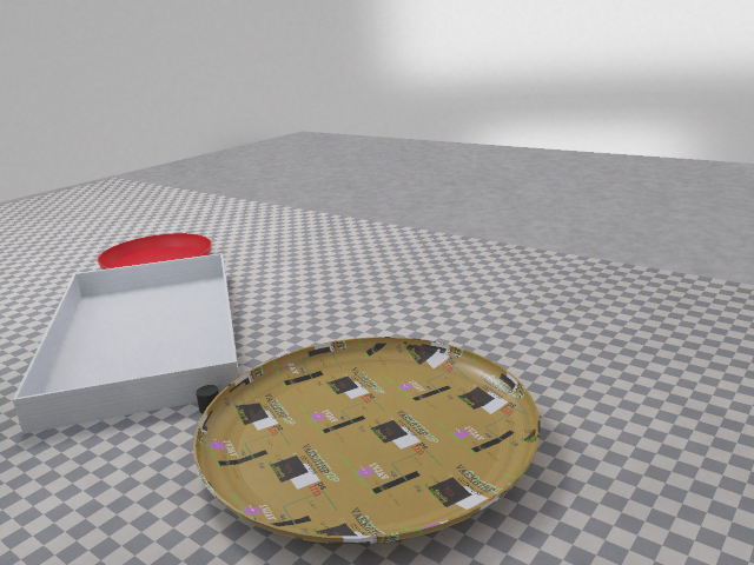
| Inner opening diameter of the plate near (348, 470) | 245 millimetres |
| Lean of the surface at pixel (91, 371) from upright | 90° |
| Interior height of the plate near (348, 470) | 17 millimetres |
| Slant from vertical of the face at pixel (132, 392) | 0° |
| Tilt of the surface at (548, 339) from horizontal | 0° |
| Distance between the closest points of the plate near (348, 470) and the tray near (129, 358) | 6 millimetres |
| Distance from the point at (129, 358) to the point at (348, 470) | 286 millimetres |
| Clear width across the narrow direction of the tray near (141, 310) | 168 millimetres |
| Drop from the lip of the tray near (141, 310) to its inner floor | 29 millimetres |
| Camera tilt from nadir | 68° |
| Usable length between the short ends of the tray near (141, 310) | 288 millimetres |
